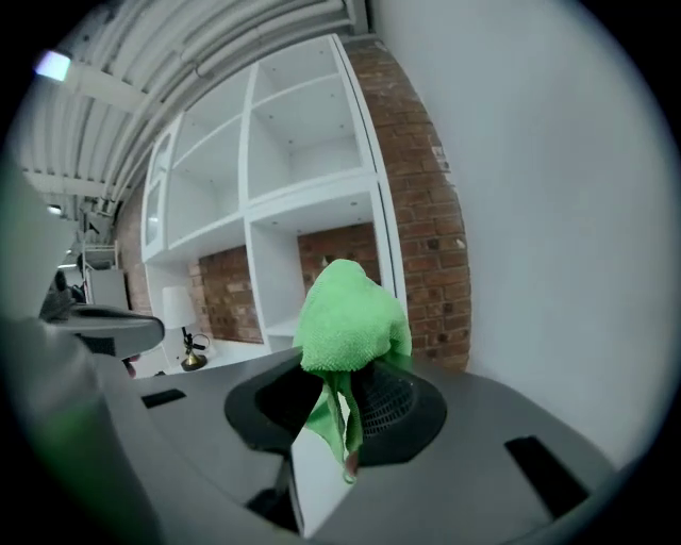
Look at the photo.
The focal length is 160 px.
1. Out of the cloth near (346, 314) and the surface at (470, 227), which one is the farther away? Answer in a sentence.
The surface at (470, 227) is deeper.
2. camera to the surface at (433, 154) distance pls
(in centimeters) Tell me briefly.
Close to 48.9 cm.
3. I'd like the distance from the camera to the surface at (409, 251). (in centimeters) Tell me briefly.
Estimated at 54.0 cm.
